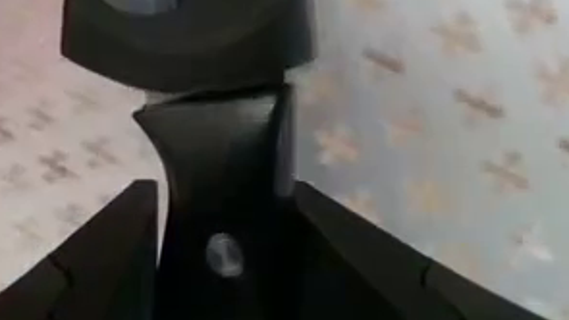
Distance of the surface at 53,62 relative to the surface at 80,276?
Approximately 0.068 m.
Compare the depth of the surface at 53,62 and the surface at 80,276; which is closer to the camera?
The surface at 80,276.
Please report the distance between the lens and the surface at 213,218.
Approximately 0.085 m.
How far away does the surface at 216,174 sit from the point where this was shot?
Approximately 0.084 m.
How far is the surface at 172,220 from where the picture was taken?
Approximately 0.086 m.
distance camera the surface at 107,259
Approximately 0.073 m.
